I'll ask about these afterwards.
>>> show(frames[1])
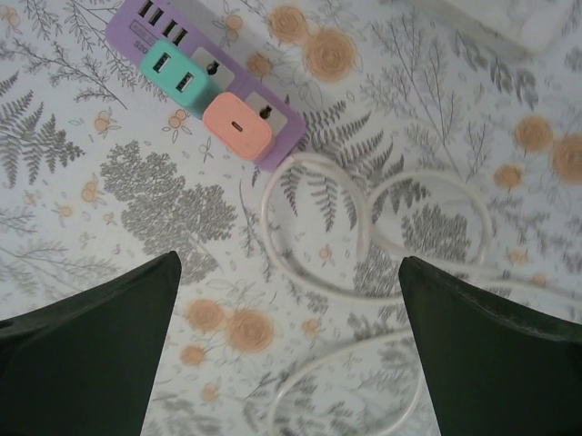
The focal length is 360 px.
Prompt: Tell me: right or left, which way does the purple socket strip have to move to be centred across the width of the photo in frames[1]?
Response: Right.

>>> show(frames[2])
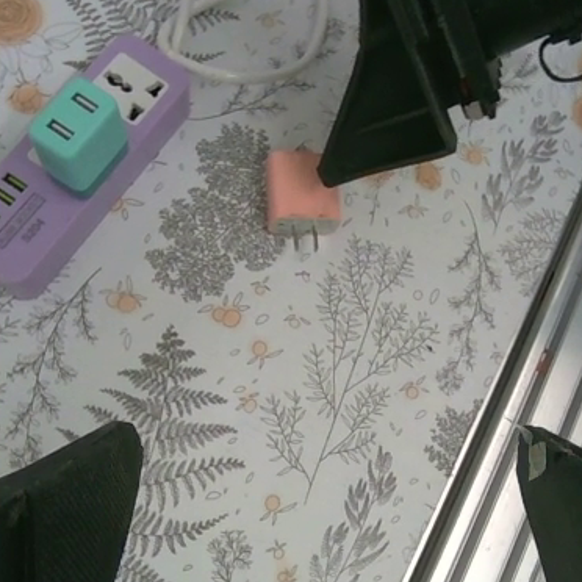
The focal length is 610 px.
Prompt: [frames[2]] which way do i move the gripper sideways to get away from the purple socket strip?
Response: Right.

